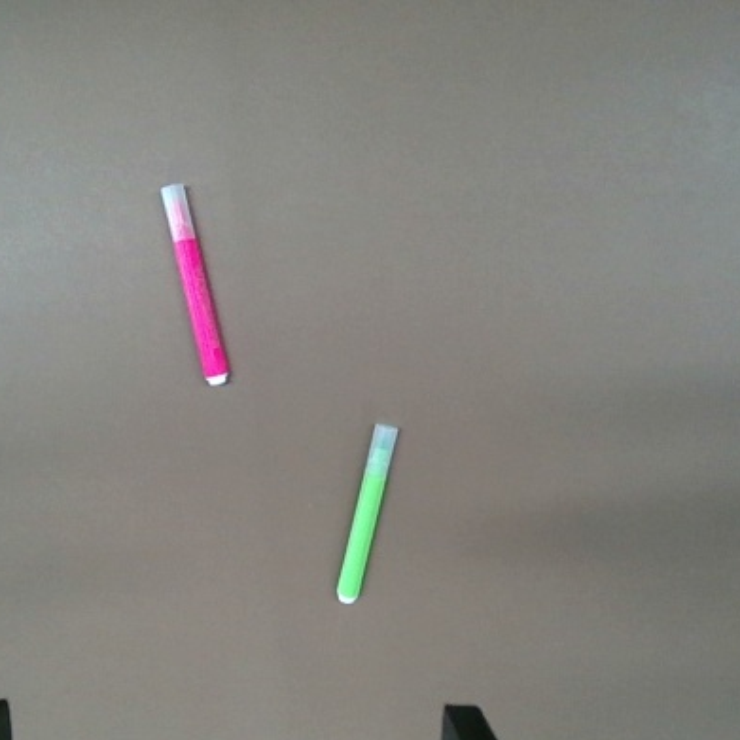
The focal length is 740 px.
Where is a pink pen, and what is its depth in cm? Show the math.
Position in the image: (188, 250)
Edges: (171, 186), (219, 385)
Apparent span = √((219 - 171)² + (385 - 186)²) = 205 px
Real span ≈ 13.3 cm
Distance from the camera = focal length · real span / apparent span = 740 · 13.3 / 205 = 48.0 cm
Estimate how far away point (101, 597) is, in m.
0.561
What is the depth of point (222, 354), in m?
0.499
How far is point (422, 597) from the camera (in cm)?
52.8
